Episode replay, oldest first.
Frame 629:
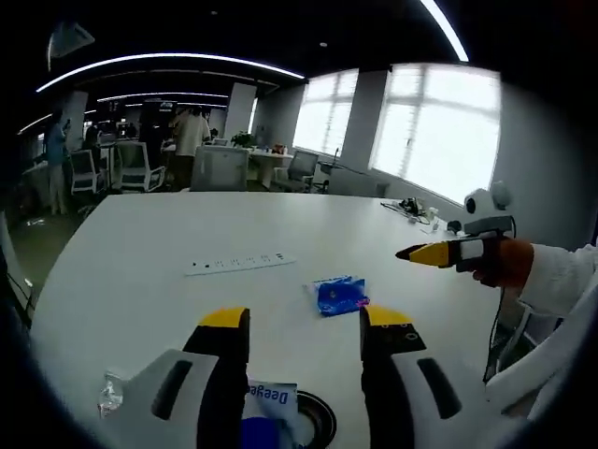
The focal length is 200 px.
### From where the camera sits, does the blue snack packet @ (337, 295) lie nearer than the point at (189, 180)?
Yes.

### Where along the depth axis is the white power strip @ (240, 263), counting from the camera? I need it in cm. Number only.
46.4

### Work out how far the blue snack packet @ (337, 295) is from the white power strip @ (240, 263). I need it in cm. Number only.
24.6

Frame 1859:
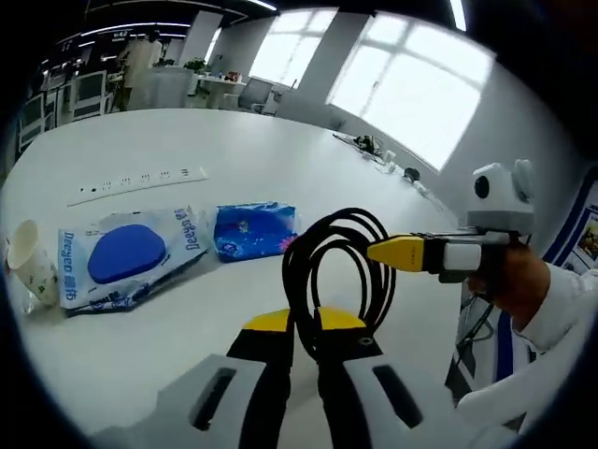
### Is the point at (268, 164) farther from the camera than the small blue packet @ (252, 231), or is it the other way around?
point at (268, 164)

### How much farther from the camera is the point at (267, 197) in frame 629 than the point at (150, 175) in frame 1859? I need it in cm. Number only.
69.9

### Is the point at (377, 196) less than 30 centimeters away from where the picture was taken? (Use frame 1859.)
No.

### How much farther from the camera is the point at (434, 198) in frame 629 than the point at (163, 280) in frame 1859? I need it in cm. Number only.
176.9

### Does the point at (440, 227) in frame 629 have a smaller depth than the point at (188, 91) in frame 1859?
No.

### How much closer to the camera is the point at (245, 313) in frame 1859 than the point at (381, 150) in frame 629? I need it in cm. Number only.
235.4

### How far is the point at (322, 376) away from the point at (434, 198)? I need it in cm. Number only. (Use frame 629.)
230.3

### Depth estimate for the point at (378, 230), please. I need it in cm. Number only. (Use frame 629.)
87.7

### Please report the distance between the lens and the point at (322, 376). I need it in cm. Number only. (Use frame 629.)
23.7

